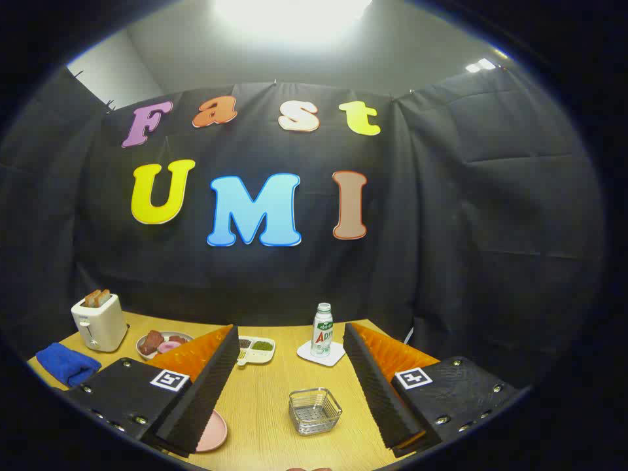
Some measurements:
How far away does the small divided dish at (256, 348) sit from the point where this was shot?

0.529 meters

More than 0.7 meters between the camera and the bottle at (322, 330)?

no

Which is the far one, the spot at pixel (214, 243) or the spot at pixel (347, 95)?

the spot at pixel (347, 95)

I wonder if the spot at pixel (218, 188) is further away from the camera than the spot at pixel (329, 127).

no

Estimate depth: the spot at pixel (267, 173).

0.714 meters

